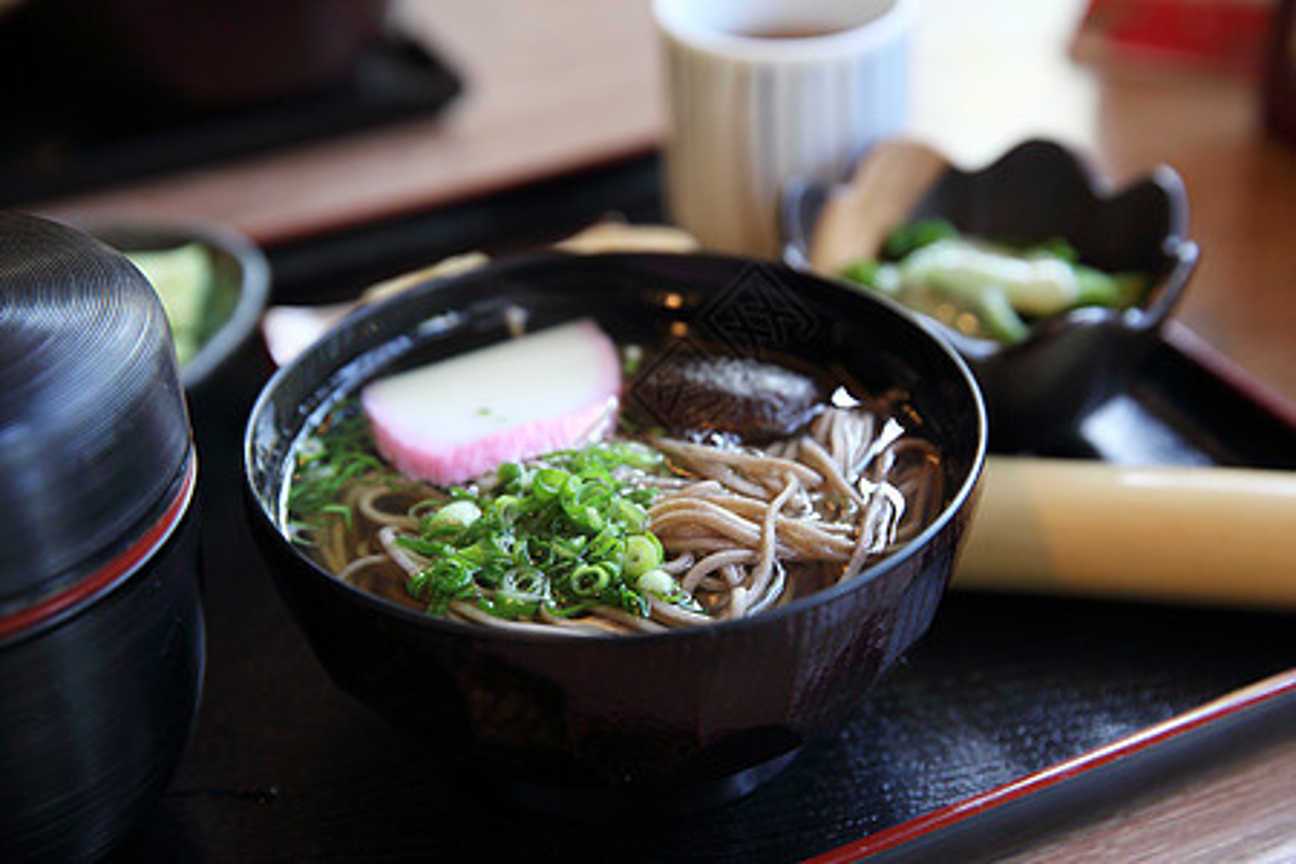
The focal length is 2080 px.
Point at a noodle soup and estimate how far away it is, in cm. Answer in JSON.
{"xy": [635, 511], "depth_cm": 44.1}
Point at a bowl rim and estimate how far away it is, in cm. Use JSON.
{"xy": [612, 637], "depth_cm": 39.3}
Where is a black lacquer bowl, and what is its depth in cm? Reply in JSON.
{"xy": [626, 681], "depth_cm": 40.0}
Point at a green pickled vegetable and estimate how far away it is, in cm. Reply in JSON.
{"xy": [989, 280], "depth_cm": 58.9}
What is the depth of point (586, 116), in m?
0.76
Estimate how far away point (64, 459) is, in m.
0.39
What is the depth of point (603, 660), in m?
0.40
